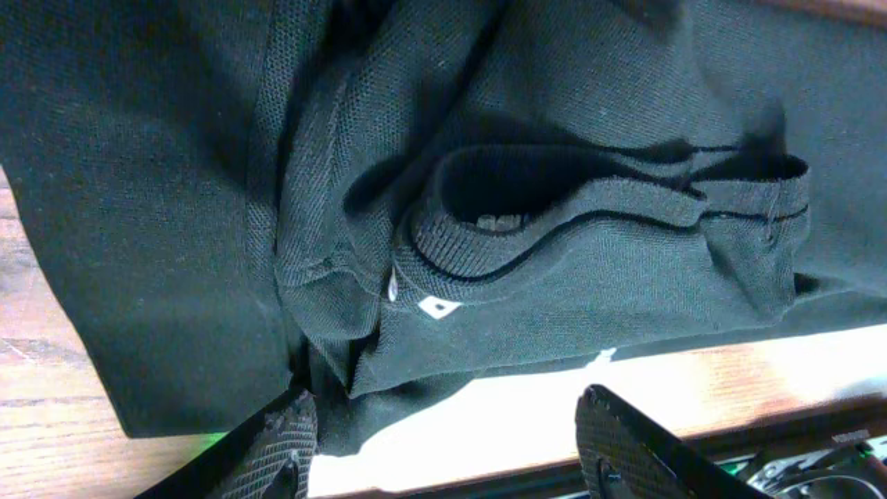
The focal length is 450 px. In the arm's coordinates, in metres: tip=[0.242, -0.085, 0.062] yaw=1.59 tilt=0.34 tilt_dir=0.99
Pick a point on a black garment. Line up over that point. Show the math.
Black garment: pixel (584, 168)
Spot straight below the gripper: (382, 222)
Error right in the image ≈ 0.059 m
Error up in the image ≈ 0.023 m
Image right, in the arm's axes = (cos(yaw), sin(yaw)) = (cos(1.59), sin(1.59)) = (-0.019, 1.000)
Image up, in the arm's axes = (-sin(yaw), cos(yaw)) = (-1.000, -0.019)
Move = error right × image right + error up × image up = 0.059 × (-0.019, 1.000) + 0.023 × (-1.000, -0.019) = (-0.024, 0.059) m
New position = tip + move = (0.242, -0.085) + (-0.024, 0.059) = (0.218, -0.026) m
Distance to move = √((-0.024)² + 0.059²) = 0.064 m
Lined up before the move (within 0.02 m)? 0.064 ≥ 0.02, so no
